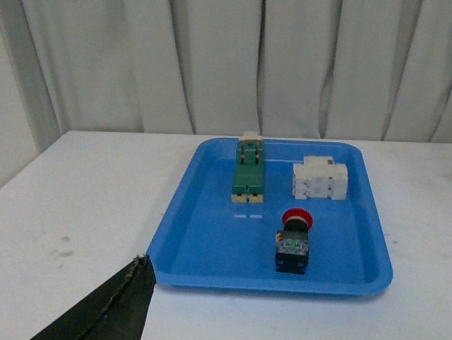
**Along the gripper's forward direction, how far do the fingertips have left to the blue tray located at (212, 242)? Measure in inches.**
~12.3 in.

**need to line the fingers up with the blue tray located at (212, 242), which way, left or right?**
Left.

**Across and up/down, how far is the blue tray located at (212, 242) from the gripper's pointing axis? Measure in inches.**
Left by 3.3 in, down by 9.8 in.

